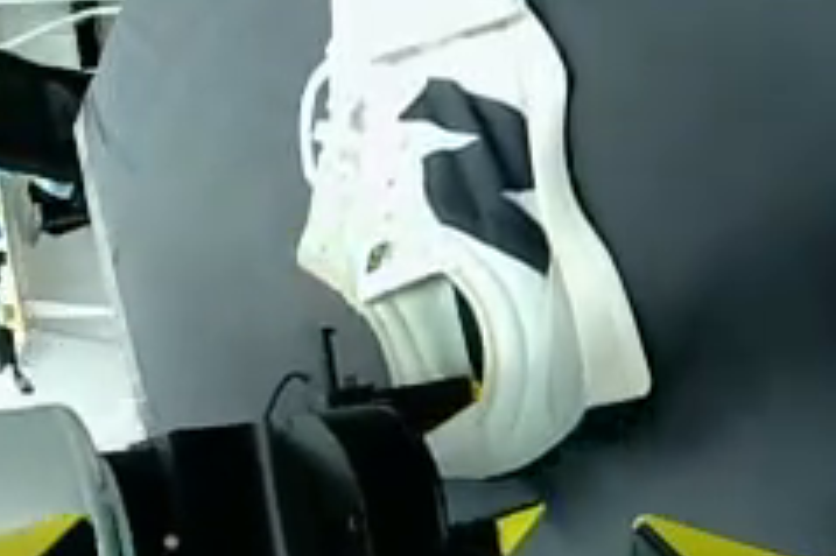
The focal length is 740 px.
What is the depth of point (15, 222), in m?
2.595
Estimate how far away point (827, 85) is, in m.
0.234
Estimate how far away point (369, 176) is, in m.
0.322
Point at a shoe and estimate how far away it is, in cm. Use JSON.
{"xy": [452, 232], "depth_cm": 30.5}
